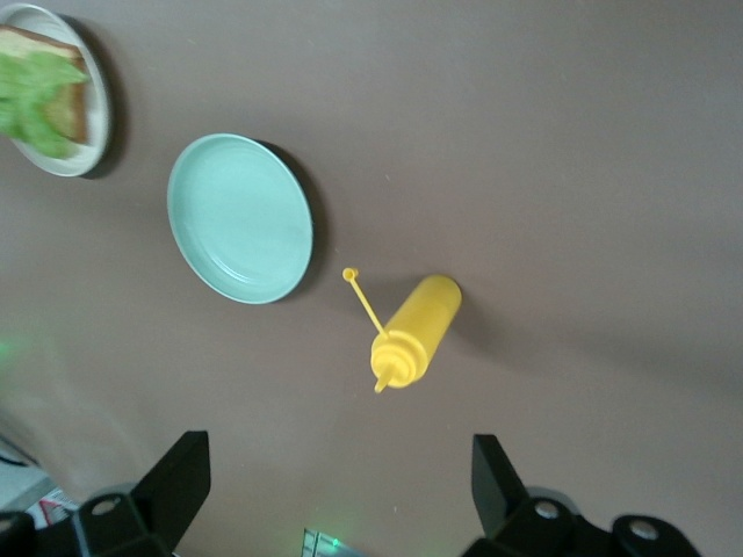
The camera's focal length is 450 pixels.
Q1. What advance is still needed to bring the fingertips level with the mint-green plate seen at column 237, row 218? Tell me briefly.
A1. Around 15.2 inches forward.

Q2. Tell me if the yellow squeeze bottle seen at column 416, row 331 is further right than the fingers. Write 1 for yes and 0 for no.
A2. 1

Q3. What's the left-right separation from the fingertips to the mint-green plate seen at column 237, row 218? Tell me briefly.
A3. For the mint-green plate seen at column 237, row 218: 5.9 inches left.

Q4. Along the direction of approach, how far does the yellow squeeze bottle seen at column 416, row 331 lie ahead of the tips? Tell me briefly.
A4. Close to 7.8 inches.

Q5. Would you say the end effector should go up or down, in its camera view, to point directly at the mint-green plate seen at column 237, row 218? Tell me briefly.
A5. I'd say up.

